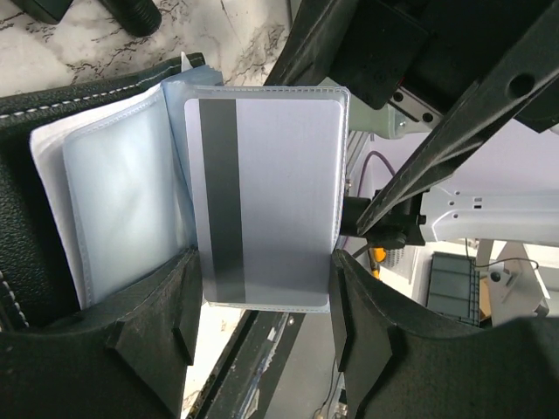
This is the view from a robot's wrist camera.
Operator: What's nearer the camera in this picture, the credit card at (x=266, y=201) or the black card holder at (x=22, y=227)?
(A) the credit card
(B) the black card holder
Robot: (B) the black card holder
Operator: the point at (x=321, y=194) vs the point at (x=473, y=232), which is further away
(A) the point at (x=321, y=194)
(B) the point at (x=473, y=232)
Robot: (B) the point at (x=473, y=232)
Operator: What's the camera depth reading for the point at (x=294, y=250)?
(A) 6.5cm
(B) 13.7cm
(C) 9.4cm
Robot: (B) 13.7cm
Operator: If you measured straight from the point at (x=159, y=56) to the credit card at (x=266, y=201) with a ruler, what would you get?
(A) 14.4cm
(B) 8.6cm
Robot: (A) 14.4cm
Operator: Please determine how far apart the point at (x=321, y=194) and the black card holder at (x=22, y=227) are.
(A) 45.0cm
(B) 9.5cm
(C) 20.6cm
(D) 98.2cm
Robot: (B) 9.5cm
